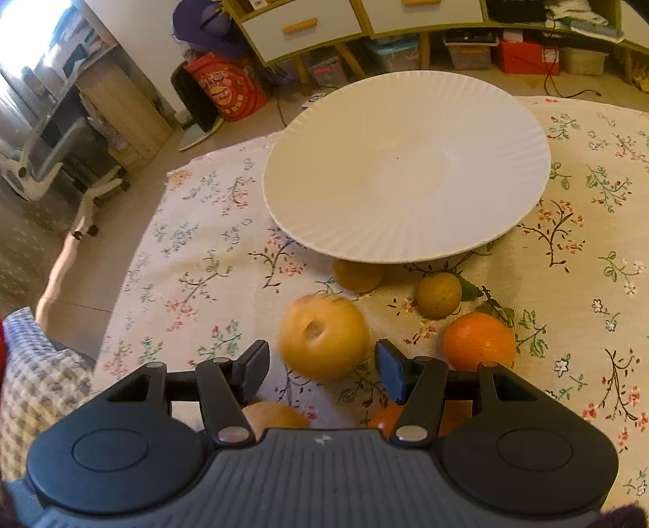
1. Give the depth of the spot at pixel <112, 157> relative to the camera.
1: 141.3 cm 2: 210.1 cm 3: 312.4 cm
1: 141.3 cm
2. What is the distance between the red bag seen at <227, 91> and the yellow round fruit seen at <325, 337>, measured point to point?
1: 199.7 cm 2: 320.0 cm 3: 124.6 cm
3: 124.6 cm
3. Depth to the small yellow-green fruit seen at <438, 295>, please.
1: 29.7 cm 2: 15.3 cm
2: 15.3 cm
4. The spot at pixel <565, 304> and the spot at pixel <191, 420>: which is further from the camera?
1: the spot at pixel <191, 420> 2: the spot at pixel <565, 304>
1: the spot at pixel <191, 420>
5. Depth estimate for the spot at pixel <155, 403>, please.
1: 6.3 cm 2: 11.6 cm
1: 6.3 cm
